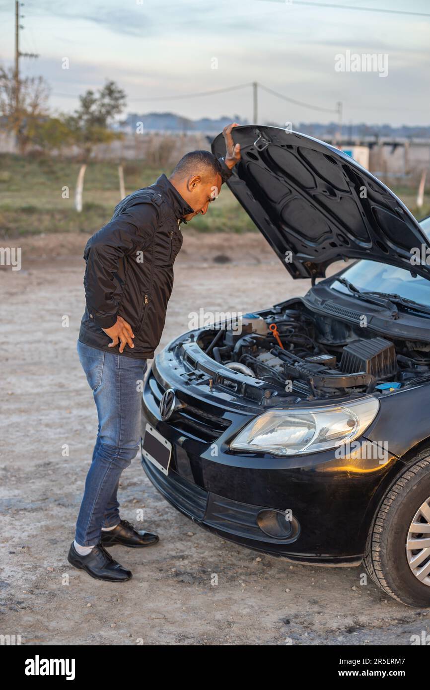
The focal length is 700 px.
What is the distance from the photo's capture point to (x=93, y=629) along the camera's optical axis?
10.0 feet

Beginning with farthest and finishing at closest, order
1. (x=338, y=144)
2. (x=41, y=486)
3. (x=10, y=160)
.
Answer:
(x=338, y=144), (x=10, y=160), (x=41, y=486)

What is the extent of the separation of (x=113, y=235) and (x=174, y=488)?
1.34 meters

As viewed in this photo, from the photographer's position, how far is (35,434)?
5.22 m

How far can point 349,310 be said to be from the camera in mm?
4133

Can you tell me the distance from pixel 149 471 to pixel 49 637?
43.4 inches

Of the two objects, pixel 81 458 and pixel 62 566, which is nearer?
pixel 62 566

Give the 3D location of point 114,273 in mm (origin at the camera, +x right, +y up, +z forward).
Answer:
(-466, 330, 3229)

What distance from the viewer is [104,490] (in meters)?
3.48

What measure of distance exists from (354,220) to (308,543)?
1888 millimetres

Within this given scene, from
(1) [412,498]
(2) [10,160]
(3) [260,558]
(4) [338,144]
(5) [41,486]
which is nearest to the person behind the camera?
(1) [412,498]

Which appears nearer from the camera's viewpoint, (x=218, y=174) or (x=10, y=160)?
(x=218, y=174)

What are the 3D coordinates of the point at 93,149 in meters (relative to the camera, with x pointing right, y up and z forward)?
(-4.14, 6.64, 23.69)

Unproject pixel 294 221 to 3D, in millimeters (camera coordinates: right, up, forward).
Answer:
(508, 789, 4438)

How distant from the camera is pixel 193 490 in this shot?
3.43m

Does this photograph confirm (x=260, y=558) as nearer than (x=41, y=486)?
Yes

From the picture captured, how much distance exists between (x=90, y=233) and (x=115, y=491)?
12.0 meters

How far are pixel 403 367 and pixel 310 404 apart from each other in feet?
2.73

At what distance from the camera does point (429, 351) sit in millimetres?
3768

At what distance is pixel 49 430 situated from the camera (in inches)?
208

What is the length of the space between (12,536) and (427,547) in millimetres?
2191

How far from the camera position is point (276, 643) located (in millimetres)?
2984

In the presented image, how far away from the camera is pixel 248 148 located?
3.90 m
